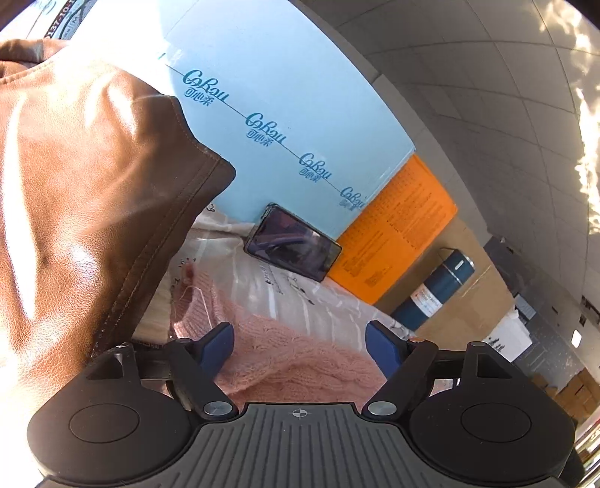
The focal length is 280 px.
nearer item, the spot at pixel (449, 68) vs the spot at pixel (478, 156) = spot at pixel (449, 68)
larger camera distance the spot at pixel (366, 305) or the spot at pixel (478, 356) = spot at pixel (366, 305)
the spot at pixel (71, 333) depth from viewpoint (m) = 0.071
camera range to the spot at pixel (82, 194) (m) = 0.101
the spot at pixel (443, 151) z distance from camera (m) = 4.151
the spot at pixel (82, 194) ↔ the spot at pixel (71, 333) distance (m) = 0.069
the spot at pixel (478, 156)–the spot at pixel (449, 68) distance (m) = 1.618
